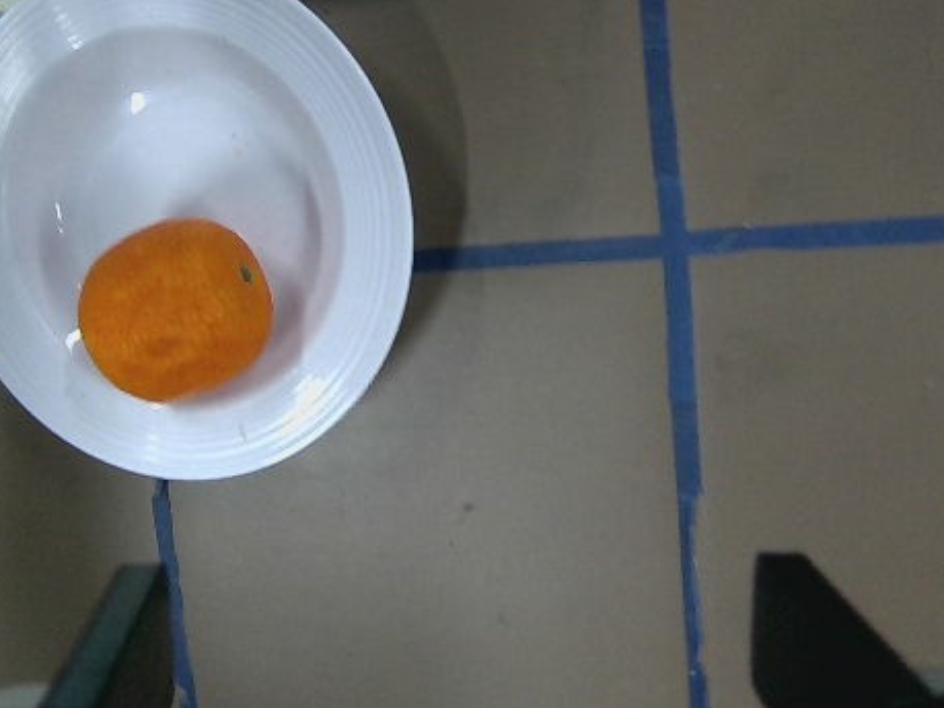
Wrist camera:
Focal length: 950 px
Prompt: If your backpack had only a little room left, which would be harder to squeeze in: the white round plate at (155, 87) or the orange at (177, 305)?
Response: The white round plate.

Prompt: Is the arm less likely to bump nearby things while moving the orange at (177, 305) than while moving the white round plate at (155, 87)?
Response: Yes.

